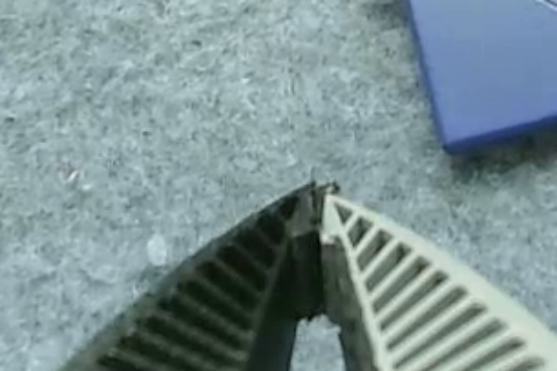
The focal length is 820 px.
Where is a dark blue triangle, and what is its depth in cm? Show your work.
Position in the image: (515, 64)
Edge pixels: (470, 149), (545, 1)
Size in pixels = sqrt((545 - 470)^2 + (149 - 1)^2) = 166 px
Physical size: about 3.0 cm
Depth = focal length * physical size / size in pixels = 820 * 3.0 / 166 = 14.8 cm
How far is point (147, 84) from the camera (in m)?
0.175
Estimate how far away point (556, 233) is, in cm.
14.9
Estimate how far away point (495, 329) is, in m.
0.094
